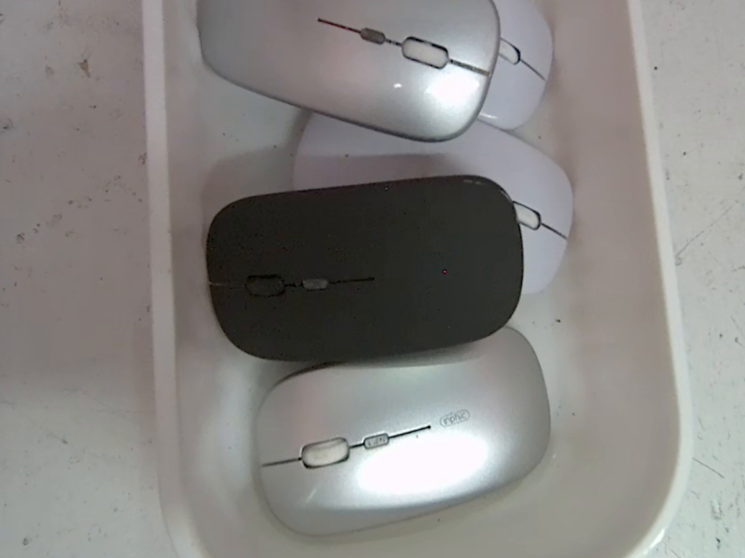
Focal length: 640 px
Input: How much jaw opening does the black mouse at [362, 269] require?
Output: Roughly 56 mm
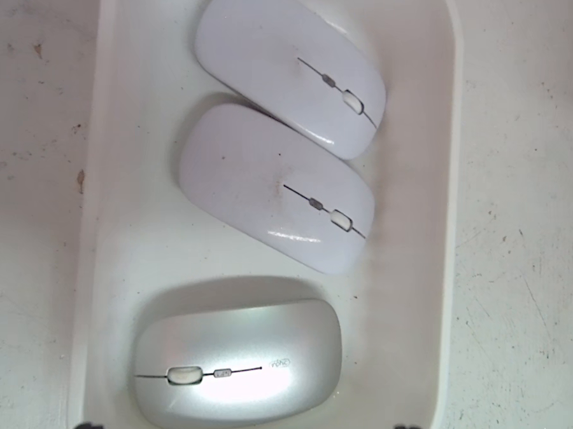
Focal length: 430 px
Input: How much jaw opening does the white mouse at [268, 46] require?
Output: Roughly 56 mm
